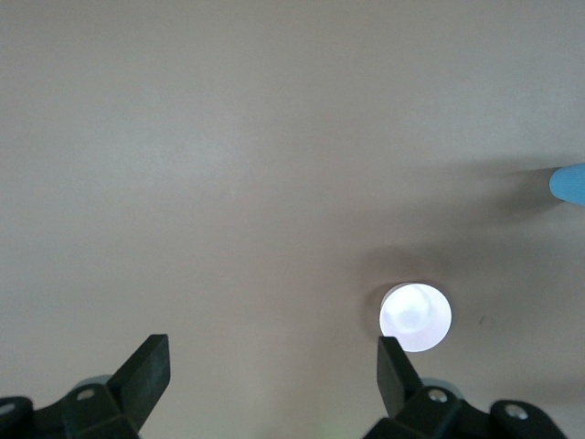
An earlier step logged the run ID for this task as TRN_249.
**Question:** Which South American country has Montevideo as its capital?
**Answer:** Uruguay

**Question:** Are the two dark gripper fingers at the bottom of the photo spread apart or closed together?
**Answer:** The gripper fingers are spread apart.

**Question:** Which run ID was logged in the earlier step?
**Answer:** The logged run ID was TRN_249.

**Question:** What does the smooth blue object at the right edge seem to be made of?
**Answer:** Probably plastic

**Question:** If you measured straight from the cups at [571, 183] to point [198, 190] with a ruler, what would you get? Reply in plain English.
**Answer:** ~23.2 in

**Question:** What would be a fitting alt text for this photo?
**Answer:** A robot gripper hovers over a plain pale surface with a round white cup and part of a blue object.

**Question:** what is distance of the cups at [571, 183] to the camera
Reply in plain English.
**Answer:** The depth is 21.0 in.

